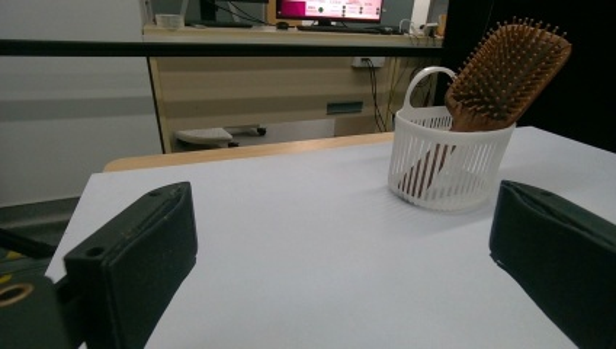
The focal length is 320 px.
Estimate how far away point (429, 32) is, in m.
1.581
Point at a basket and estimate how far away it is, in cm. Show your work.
Location: (445, 163)
Opposite edges: (395, 124), (500, 160)
Apparent size = √((500 − 395)² + (160 − 124)²) = 111 px
True size ≈ 12.1 cm
Distance = focal length × true size ÷ apparent size = 320 × 12.1 ÷ 111 = 34.9 cm
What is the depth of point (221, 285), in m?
0.241
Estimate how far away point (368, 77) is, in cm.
162.9
